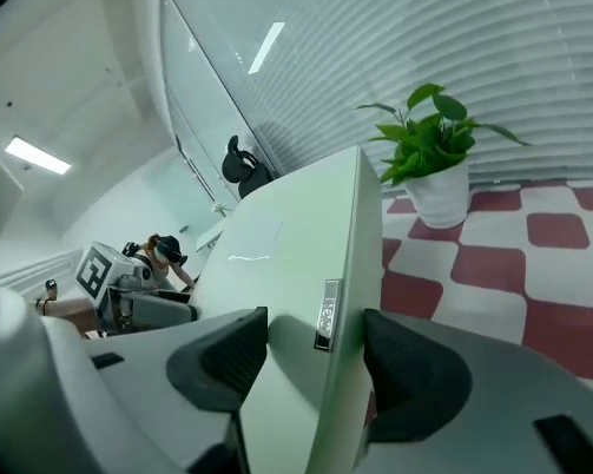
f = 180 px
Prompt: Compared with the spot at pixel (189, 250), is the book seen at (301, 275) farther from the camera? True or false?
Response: false

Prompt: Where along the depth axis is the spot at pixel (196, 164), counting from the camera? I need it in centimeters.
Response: Somewhere near 226.7 cm.

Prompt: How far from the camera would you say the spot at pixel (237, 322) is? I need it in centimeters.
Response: That's 8.0 cm.

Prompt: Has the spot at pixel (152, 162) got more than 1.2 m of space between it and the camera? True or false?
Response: true

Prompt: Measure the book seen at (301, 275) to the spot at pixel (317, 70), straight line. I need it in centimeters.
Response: Straight line: 49.2 cm.

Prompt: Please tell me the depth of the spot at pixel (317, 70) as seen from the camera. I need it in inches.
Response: The camera is 13.1 in from the spot at pixel (317, 70).

